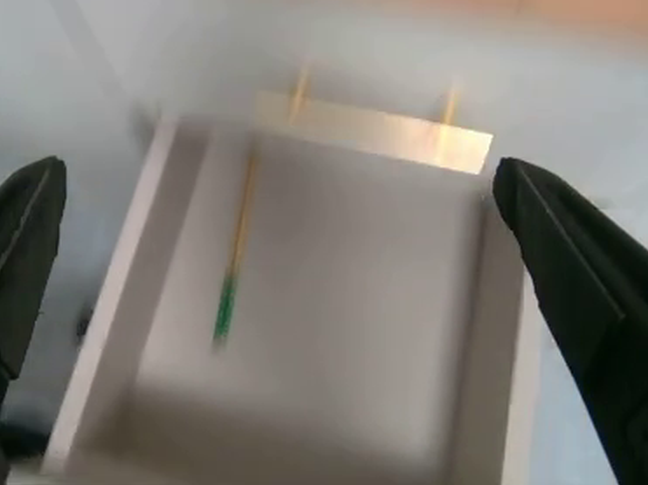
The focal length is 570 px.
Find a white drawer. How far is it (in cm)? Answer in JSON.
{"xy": [362, 391], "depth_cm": 57.4}
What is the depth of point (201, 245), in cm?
63.2
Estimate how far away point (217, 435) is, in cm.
57.1
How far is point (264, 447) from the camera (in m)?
0.564
